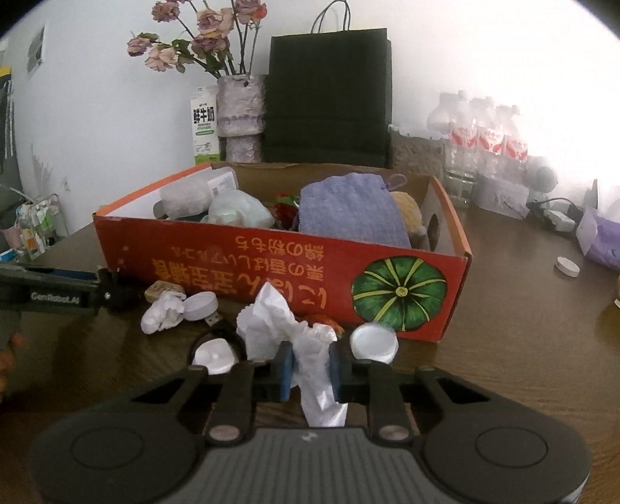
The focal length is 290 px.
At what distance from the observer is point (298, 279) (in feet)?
0.623

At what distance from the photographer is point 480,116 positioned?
45.5cm

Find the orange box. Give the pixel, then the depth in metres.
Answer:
(233,264), 0.199 metres

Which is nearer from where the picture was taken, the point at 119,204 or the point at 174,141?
the point at 119,204

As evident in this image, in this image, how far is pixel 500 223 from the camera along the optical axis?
1.328 feet

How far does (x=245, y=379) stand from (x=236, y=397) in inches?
0.46

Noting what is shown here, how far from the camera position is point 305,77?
47.5 centimetres

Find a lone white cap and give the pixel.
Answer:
[567, 266]

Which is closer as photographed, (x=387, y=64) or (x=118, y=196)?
(x=387, y=64)

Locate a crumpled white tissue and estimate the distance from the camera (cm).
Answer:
(287, 322), 14.4 cm

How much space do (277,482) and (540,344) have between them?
0.247 metres

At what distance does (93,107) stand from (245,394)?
138.9 centimetres

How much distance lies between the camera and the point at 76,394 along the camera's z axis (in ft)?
0.466

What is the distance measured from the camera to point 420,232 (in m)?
0.290

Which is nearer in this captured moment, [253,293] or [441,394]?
[441,394]

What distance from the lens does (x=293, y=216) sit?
0.308 m

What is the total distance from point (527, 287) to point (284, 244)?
0.266 metres

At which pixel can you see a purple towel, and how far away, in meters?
(349, 209), 0.263 meters

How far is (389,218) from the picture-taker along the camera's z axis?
25.6cm

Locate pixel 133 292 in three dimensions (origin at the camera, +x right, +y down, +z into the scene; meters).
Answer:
(-0.166, 0.012, 0.234)

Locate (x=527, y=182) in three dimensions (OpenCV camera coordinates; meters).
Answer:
(0.466, -0.208, 0.463)
